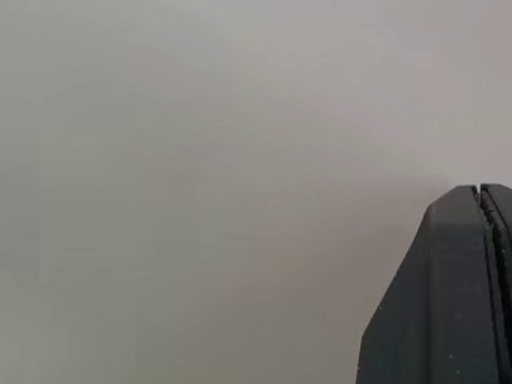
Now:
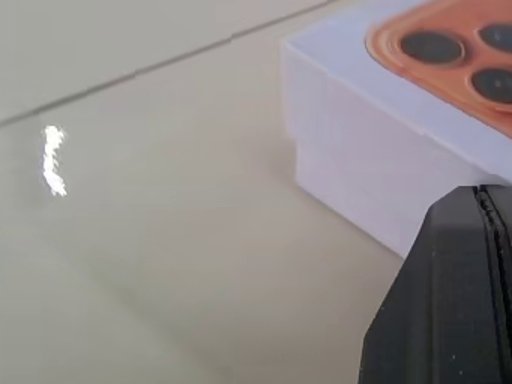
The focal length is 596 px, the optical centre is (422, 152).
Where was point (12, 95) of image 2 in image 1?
out of view
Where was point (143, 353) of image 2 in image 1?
out of view
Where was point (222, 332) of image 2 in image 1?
out of view
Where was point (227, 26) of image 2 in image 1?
out of view
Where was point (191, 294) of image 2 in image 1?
out of view
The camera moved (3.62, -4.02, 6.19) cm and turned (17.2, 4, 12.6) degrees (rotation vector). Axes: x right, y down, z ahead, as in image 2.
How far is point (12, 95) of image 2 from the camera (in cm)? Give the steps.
Match in image 1: out of view, so can't triangulate
Depth ≈ 18.0 cm
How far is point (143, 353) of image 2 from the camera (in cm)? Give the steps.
Match in image 1: out of view, so can't triangulate
Depth ≈ 11.3 cm
